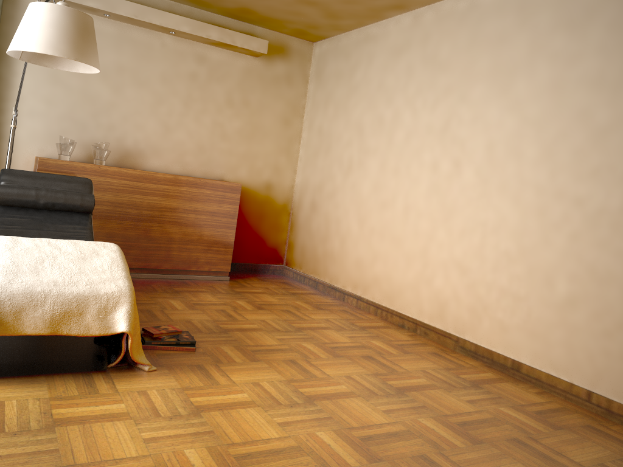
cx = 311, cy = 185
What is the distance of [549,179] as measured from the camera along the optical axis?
3.09m

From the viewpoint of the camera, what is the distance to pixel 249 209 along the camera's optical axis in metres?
5.44

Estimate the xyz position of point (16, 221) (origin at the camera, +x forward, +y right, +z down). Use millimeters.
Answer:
(3313, -1821, 221)

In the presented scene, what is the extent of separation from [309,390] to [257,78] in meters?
3.57

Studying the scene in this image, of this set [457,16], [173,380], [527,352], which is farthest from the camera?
[457,16]

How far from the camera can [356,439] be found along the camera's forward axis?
2.06 m

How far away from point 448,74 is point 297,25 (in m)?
1.85

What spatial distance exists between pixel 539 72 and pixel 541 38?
0.70 feet

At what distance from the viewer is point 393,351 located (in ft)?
11.0

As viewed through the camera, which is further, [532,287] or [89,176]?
[89,176]

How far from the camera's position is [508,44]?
346 centimetres

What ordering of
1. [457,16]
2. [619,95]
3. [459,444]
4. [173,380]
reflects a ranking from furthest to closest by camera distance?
[457,16] > [619,95] > [173,380] > [459,444]

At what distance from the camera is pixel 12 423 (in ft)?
6.02

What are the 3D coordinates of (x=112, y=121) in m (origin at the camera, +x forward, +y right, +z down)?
(4.73, -1.75, -0.56)

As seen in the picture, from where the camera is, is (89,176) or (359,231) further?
(359,231)

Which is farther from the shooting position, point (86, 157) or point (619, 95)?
point (86, 157)

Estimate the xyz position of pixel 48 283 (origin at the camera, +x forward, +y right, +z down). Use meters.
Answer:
(2.30, -1.13, 0.42)

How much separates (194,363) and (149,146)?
272 centimetres

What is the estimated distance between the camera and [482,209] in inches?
138

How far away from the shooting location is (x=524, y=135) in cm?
328

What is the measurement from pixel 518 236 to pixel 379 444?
168 centimetres

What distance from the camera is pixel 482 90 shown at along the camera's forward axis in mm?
3609

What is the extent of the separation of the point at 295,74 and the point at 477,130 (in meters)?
2.50
